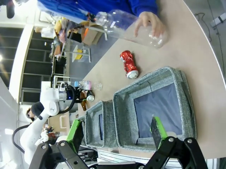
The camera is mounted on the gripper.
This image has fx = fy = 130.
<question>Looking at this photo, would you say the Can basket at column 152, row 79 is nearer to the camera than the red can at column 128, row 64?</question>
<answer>Yes</answer>
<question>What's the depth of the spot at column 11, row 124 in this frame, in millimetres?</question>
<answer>3267 mm.</answer>
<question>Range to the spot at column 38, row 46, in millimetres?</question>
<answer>Roughly 5278 mm.</answer>
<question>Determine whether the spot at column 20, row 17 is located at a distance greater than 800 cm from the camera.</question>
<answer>No</answer>
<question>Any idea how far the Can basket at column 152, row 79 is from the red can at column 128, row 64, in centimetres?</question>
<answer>I get 15.8 cm.</answer>
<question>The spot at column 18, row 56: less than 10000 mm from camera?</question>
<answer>Yes</answer>
